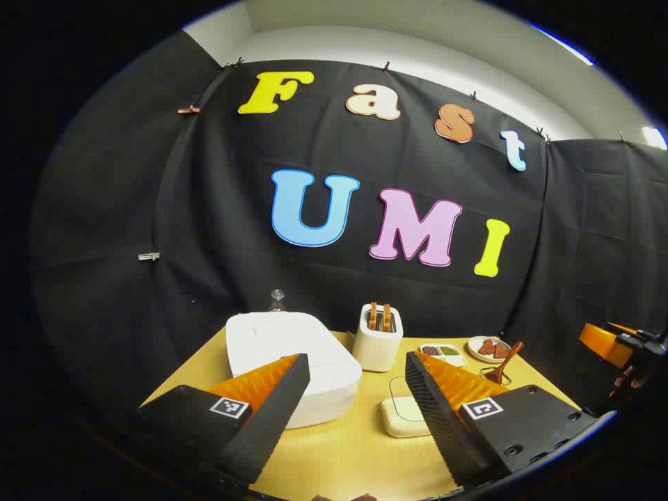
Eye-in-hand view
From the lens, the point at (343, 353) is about 15.5 in away.
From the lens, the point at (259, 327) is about 17.6 in away.
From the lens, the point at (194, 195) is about 30.0 in away.
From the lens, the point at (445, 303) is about 33.3 in away.
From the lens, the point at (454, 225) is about 31.6 in away.
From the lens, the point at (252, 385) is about 3.7 in away.
